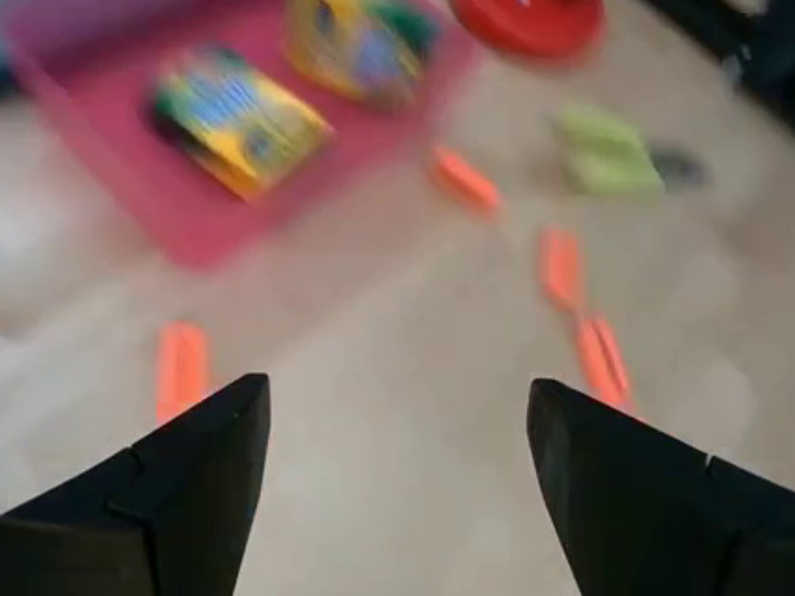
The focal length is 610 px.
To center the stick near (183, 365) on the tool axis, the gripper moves 3.8 in to the left and 3.6 in down.
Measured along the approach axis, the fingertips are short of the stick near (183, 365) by 7.7 in.
